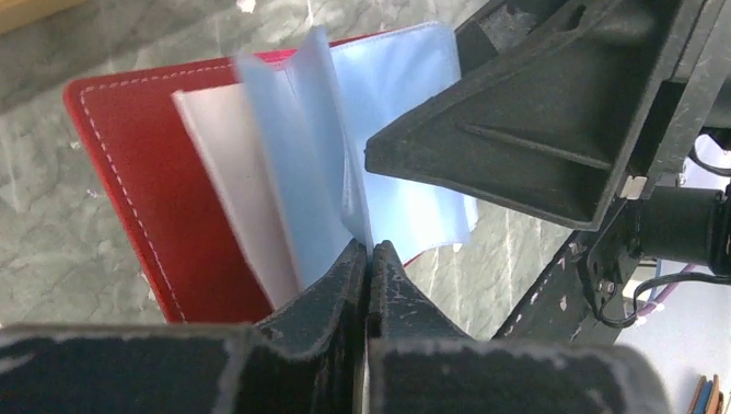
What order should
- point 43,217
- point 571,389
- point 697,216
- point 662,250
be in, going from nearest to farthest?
point 571,389
point 43,217
point 697,216
point 662,250

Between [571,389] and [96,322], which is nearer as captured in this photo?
[571,389]

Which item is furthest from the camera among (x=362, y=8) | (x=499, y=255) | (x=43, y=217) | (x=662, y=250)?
(x=662, y=250)

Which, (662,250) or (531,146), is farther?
(662,250)

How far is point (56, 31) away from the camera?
13.9 centimetres

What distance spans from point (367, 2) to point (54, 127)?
0.13m

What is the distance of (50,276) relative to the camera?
14.5 cm

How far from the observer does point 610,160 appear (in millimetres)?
138

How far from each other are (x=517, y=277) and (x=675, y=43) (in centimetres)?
20.8

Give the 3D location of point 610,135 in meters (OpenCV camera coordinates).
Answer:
(0.073, -0.021, 0.136)

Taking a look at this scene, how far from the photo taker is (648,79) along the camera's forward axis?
12.1 centimetres

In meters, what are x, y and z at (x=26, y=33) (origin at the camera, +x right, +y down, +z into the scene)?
(-0.095, -0.049, 0.135)

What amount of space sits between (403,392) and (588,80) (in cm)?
12.7

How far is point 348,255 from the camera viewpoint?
0.12m

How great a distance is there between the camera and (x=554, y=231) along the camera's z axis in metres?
0.33

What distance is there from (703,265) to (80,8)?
42.0cm

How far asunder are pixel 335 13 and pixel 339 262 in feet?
0.40

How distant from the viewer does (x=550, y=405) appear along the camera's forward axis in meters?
0.03

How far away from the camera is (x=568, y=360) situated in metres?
0.03

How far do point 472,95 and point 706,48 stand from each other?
0.207ft

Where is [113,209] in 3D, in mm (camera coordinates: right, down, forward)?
(-79, 1, 153)

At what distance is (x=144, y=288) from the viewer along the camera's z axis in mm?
161

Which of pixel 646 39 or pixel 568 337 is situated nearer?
pixel 646 39
